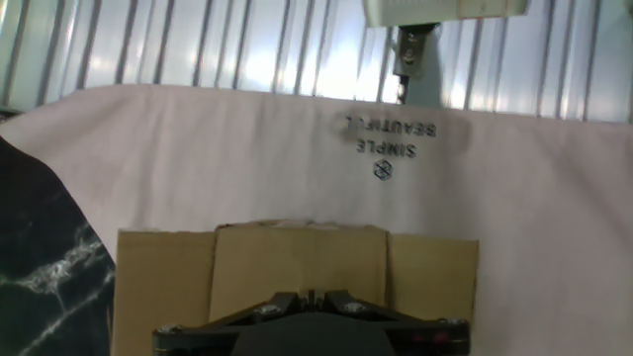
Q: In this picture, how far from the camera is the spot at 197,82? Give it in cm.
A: 44.0
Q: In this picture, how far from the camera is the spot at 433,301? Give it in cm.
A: 24.1
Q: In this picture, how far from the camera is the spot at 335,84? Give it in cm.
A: 42.5
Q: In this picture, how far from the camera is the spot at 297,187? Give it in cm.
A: 41.7
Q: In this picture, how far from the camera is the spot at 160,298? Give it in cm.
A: 25.3
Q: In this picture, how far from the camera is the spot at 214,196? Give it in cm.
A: 42.4
